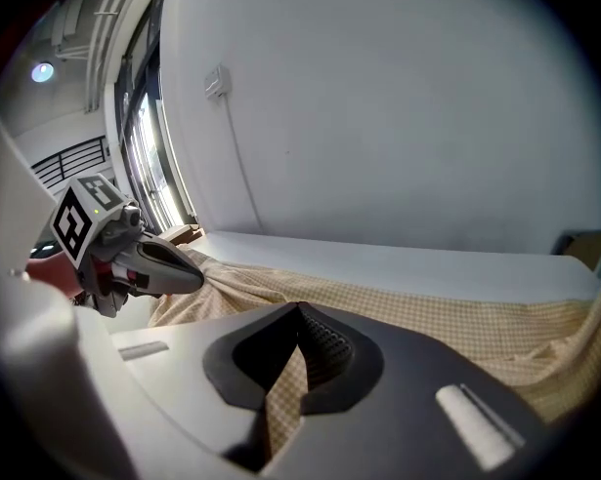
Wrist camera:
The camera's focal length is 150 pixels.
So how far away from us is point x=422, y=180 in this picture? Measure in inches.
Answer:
9.2
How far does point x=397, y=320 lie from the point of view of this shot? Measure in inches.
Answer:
5.2
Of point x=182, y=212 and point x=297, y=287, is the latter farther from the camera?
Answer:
no
